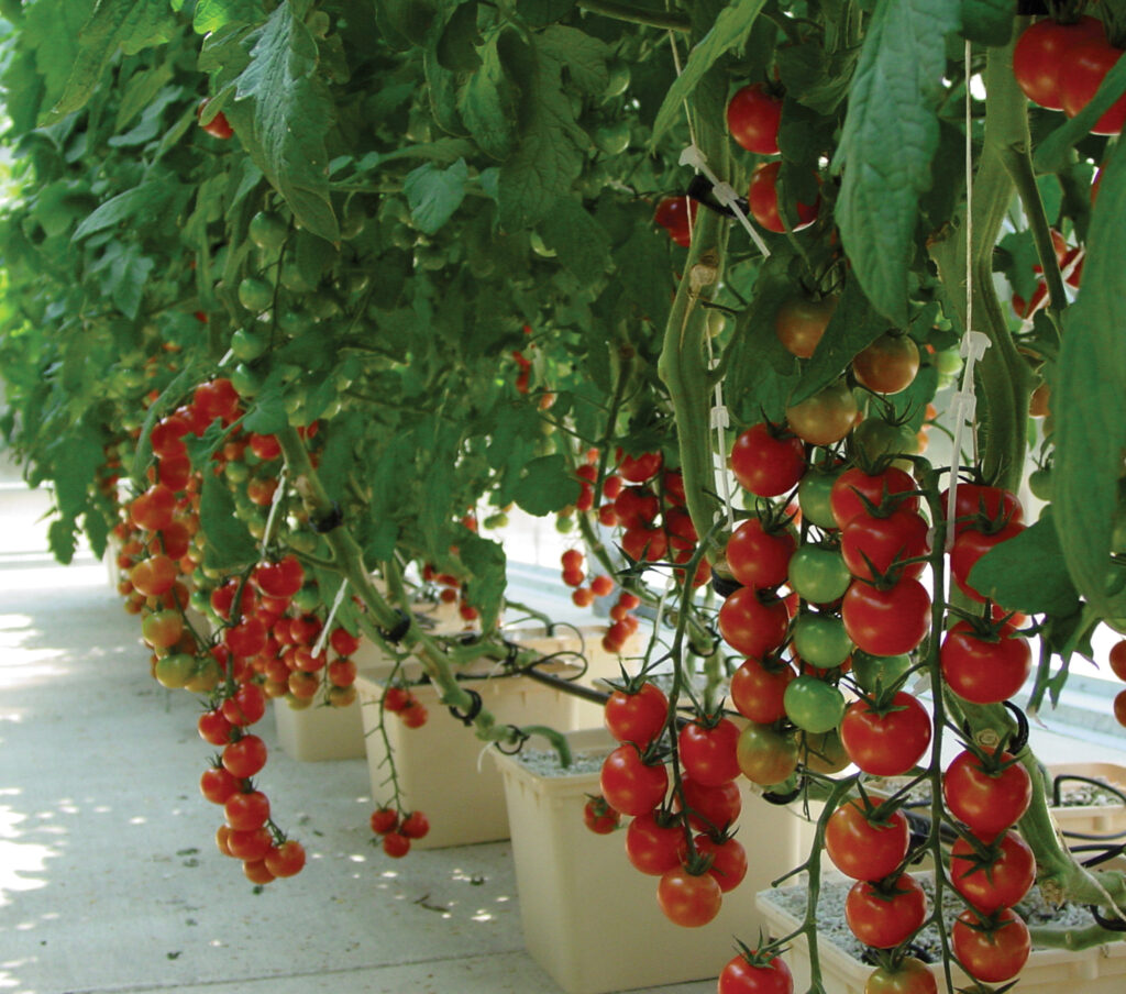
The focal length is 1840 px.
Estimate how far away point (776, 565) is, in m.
0.789
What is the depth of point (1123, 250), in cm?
52.7
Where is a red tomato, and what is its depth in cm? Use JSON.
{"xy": [886, 736], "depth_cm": 72.4}
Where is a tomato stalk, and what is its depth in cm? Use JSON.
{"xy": [985, 302], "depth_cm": 78.0}
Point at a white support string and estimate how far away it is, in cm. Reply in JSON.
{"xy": [969, 342], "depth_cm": 72.8}
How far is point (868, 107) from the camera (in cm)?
55.9
